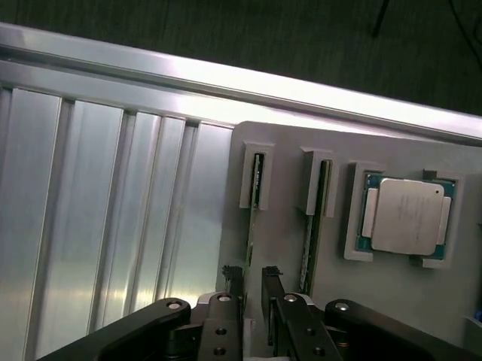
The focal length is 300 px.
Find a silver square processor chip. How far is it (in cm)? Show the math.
Pixel: (409, 204)
Edge pixels: (402, 253), (412, 180)
Apparent size = sqrt((412 - 402)**2 + (253 - 180)**2) = 74 px
Actual size ~ 4.3 cm
Depth = focal length * actual size / apparent size = 300 * 4.3 / 74 = 17.4 cm
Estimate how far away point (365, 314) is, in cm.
9.6
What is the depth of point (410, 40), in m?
1.01
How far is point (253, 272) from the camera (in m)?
0.18
